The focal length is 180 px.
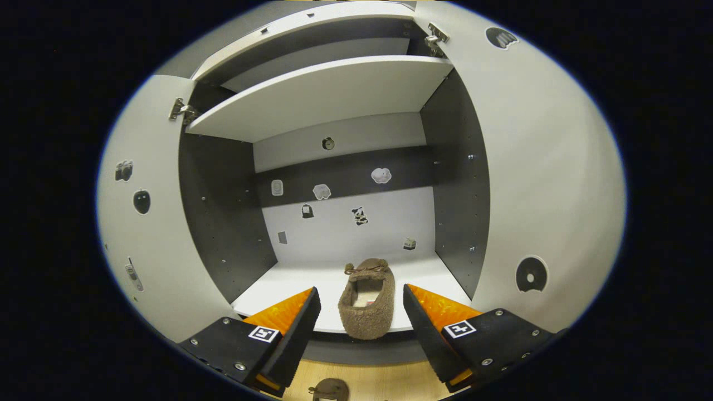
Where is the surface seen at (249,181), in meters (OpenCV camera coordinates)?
(-0.313, -0.077, 0.448)

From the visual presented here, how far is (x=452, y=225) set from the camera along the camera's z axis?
1.100ft

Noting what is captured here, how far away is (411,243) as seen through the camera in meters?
0.485

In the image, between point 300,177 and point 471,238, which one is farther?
point 300,177

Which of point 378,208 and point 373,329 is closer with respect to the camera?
point 373,329

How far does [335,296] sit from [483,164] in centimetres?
39.0

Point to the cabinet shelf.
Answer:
(418, 289)

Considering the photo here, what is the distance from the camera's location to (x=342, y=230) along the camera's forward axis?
49.4 centimetres

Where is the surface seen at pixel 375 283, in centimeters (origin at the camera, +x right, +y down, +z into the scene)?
(3.3, 15.6, 28.4)

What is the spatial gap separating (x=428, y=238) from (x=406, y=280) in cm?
16.9

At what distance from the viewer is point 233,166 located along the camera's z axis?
14.86 inches

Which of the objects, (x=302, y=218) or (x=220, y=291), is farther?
(x=302, y=218)

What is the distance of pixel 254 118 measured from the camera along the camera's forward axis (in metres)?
0.289

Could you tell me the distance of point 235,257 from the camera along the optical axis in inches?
13.76

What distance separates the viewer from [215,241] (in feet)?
0.962

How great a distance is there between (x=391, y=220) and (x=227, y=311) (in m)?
0.500

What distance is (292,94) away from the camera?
237 millimetres

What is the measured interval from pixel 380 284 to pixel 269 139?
513 mm
